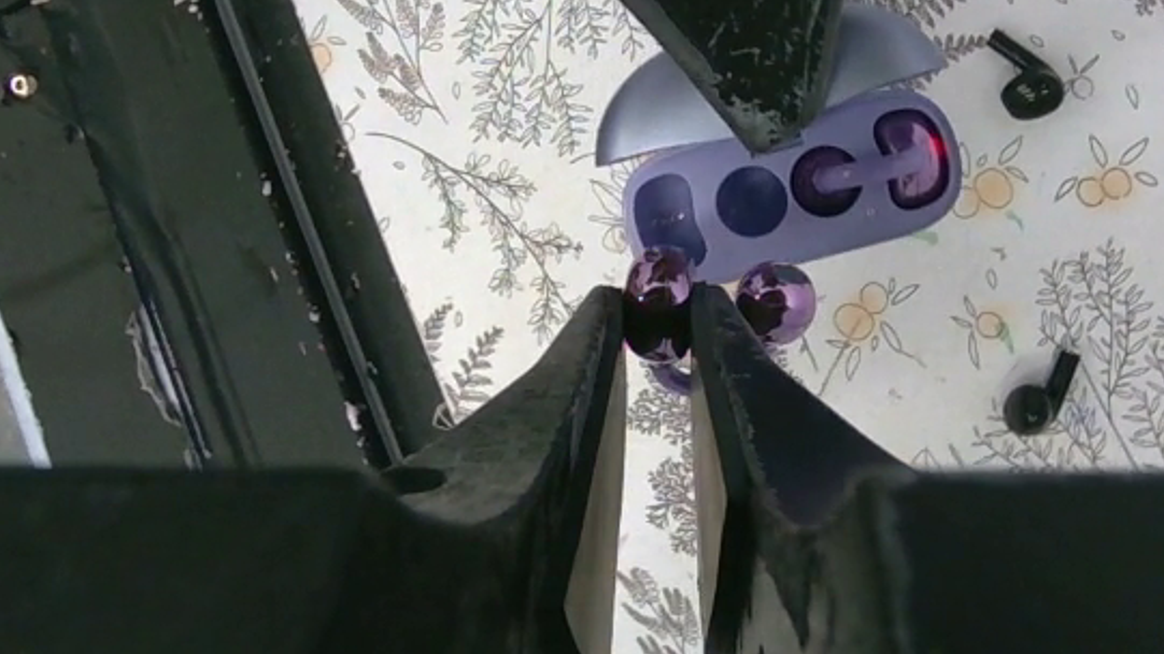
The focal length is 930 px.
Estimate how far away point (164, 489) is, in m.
0.03
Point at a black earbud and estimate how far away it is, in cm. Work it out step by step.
Pixel: (1031, 407)
Edge pixels: (1008, 427), (1075, 370)
Size in the image = √((1075 − 1008)² + (427 − 370)²) = 88 px
Physical size ≈ 2.8 cm
Distance = focal length × physical size ÷ size in the image = 930 × 2.8 ÷ 88 = 29.6 cm
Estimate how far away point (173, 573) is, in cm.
3.1
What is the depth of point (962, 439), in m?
0.29
